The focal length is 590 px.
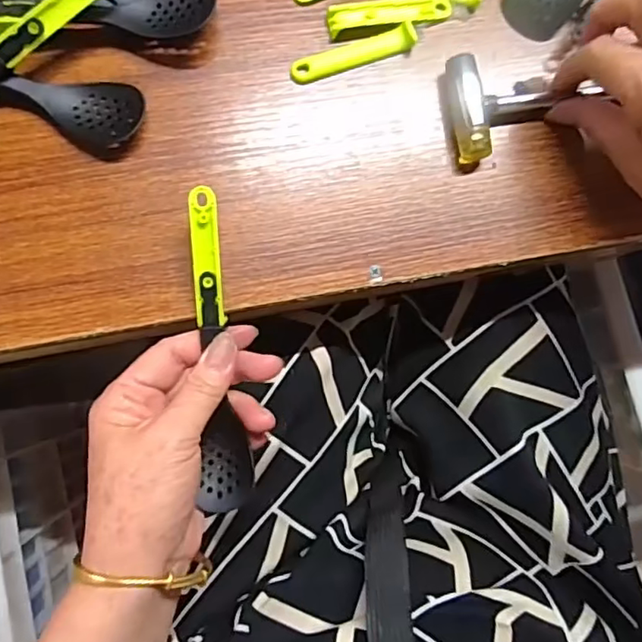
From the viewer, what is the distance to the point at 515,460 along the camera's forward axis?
1.351ft

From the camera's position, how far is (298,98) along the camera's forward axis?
0.347 m

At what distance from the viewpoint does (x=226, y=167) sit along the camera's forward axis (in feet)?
1.112

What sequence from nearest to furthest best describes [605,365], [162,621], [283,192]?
[162,621], [283,192], [605,365]

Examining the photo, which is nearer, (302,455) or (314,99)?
(314,99)

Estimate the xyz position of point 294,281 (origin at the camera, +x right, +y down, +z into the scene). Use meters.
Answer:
(-0.015, -0.023, 0.338)

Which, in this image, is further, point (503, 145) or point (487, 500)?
point (487, 500)

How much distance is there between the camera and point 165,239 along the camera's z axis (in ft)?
1.091

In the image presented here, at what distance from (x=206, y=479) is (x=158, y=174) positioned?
6.97 inches

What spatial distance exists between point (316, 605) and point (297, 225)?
0.737 ft

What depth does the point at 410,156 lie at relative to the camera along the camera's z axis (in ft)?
1.151

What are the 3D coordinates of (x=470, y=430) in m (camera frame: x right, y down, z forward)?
(0.105, 0.077, 0.421)

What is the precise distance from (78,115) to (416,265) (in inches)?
8.41

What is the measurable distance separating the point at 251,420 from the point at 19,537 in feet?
1.221

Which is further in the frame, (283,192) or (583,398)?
(583,398)

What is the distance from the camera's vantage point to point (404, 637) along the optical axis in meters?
0.313

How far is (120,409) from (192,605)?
0.158 metres

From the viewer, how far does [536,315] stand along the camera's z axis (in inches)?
16.37

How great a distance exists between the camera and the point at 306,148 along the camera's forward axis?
0.345m

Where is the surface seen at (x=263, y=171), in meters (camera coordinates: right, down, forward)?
(-0.034, -0.088, 0.341)

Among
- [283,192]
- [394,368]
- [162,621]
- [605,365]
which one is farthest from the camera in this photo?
[605,365]

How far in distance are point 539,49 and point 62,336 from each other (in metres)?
0.332

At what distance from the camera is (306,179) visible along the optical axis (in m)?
0.344
